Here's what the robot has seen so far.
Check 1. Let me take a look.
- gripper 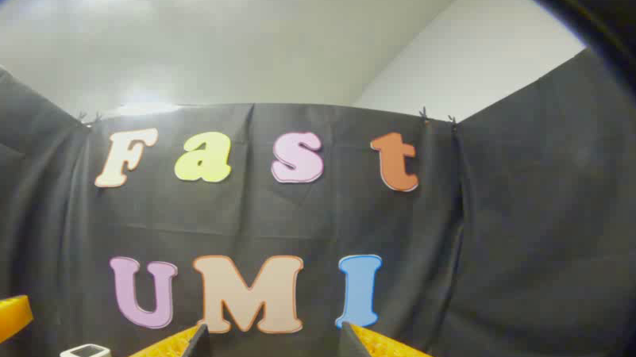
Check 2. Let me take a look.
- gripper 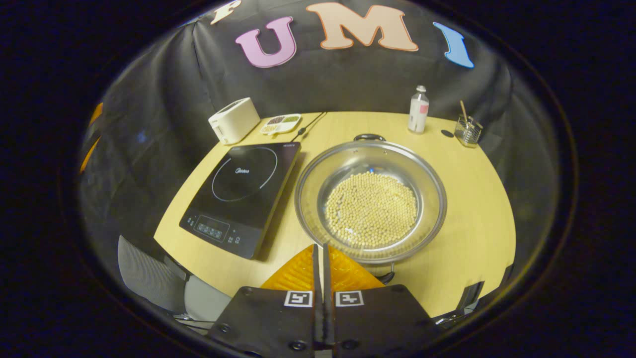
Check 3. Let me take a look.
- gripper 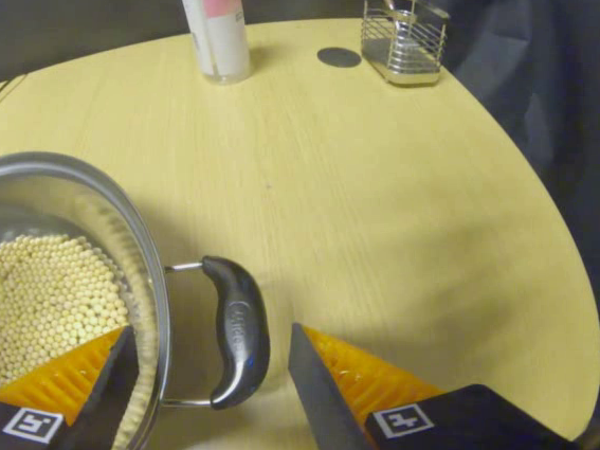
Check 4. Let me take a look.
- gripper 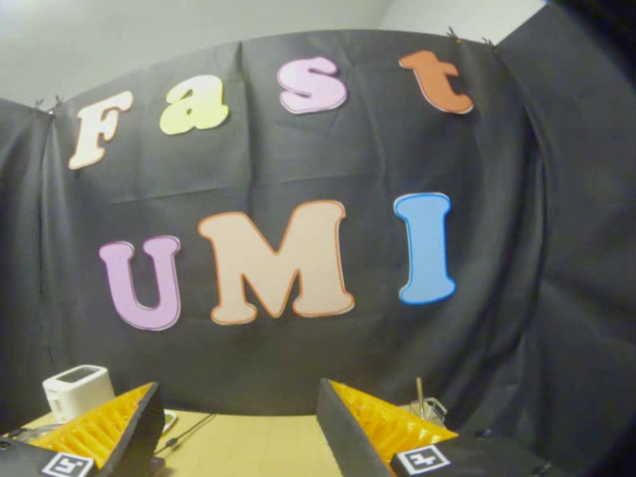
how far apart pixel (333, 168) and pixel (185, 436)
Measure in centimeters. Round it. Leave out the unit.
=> 88
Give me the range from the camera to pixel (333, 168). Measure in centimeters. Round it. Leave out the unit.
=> 76
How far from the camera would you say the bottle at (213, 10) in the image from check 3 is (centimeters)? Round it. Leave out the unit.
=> 27
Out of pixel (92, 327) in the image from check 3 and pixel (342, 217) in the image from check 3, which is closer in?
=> pixel (92, 327) in the image from check 3
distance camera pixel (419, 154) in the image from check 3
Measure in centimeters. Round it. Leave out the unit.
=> 30
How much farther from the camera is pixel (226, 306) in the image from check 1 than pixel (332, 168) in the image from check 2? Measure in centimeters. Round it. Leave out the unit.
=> 35
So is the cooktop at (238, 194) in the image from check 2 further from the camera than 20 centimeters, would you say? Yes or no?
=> yes
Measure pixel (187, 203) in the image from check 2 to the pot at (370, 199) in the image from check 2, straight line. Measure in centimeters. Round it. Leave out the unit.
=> 56
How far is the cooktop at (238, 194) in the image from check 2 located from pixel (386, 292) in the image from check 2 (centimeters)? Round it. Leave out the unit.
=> 34
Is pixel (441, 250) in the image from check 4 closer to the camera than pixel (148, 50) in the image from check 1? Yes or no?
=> yes
